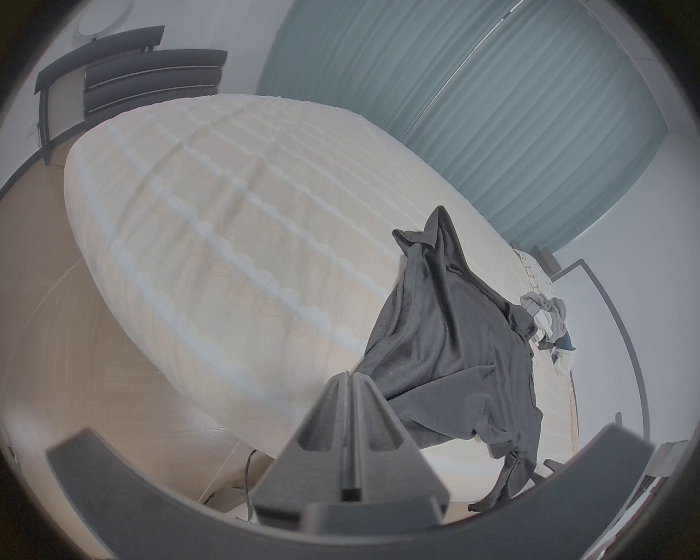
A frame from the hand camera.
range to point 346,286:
8.0 in
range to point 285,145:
12.0 in
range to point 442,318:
9.7 in
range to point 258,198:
8.2 in
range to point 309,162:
12.1 in
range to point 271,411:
4.6 in
